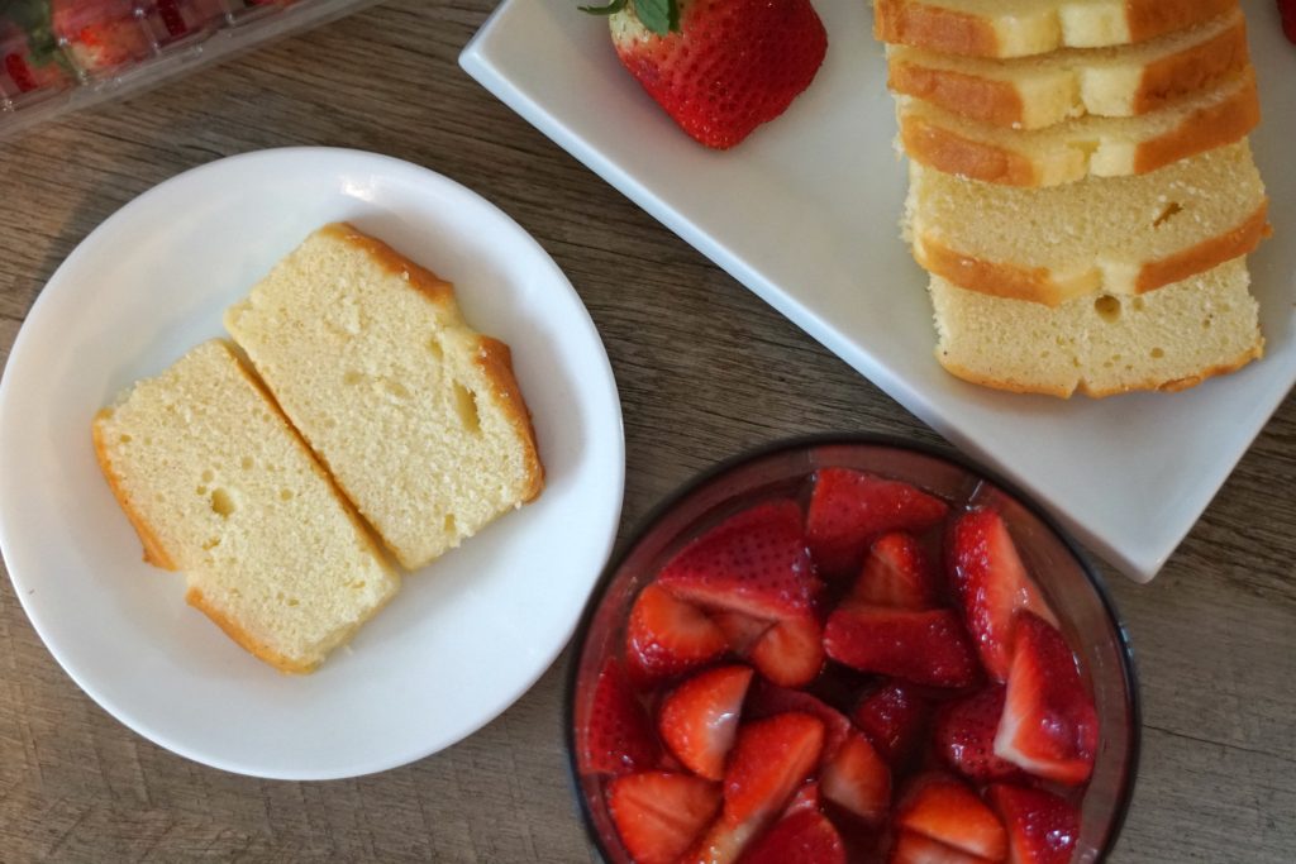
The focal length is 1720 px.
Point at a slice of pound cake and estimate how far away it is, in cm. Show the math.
Pixel: (1073, 75)
Opposite edges: (895, 91), (1249, 60)
Size in the image = sqrt((1249 - 895)^2 + (91 - 60)^2) = 355 px
Physical size ≈ 9.3 cm
Depth = focal length * physical size / size in the image = 1720 * 9.3 / 355 = 45.1 cm
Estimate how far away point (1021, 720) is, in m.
0.43
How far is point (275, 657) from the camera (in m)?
0.49
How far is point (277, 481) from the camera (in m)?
0.49
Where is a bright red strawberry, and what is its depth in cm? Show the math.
Pixel: (1047, 707)
Opposite edges: (1032, 614), (1058, 781)
Size in the image = sqrt((1058 - 1032)^2 + (781 - 614)^2) = 169 px
Physical size ≈ 4.3 cm
Depth = focal length * physical size / size in the image = 1720 * 4.3 / 169 = 43.8 cm
